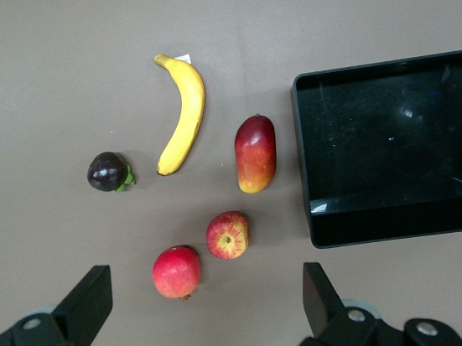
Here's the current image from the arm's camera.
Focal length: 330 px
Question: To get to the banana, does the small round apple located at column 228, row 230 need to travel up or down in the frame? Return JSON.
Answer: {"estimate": "up"}

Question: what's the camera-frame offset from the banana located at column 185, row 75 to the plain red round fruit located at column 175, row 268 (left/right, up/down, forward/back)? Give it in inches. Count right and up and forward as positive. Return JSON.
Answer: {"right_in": -0.7, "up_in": -11.7, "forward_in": 0.5}

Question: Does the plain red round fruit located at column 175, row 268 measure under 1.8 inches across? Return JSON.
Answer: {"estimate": false}

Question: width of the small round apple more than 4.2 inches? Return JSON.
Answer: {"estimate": false}

